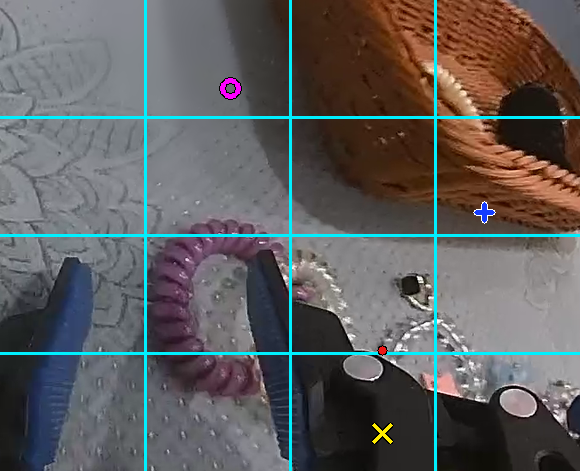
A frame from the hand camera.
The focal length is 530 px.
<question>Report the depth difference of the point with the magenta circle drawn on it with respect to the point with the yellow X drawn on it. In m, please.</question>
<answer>0.134</answer>
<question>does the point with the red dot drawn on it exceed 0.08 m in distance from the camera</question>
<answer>yes</answer>
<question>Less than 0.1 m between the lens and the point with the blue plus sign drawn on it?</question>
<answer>no</answer>
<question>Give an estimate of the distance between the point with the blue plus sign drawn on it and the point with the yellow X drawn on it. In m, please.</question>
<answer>0.227</answer>
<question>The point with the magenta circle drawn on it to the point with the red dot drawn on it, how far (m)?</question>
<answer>0.119</answer>
